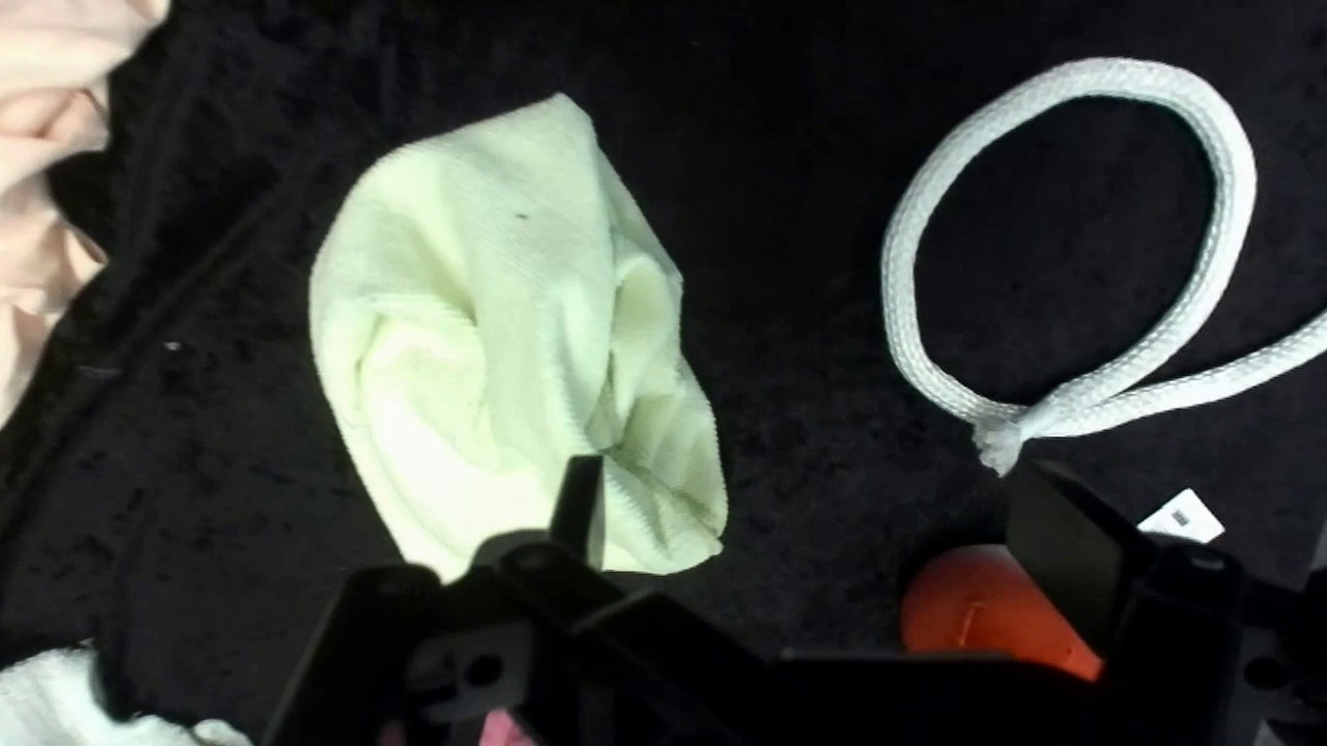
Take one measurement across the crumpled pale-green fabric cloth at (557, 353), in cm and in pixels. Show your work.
True size ≈ 15.6 cm
Edge pixels: (339, 427), (679, 312)
Apparent size = √((679 − 339)² + (427 − 312)²) = 359 px
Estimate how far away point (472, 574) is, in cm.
12.0
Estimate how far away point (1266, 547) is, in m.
0.384
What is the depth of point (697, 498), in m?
0.329
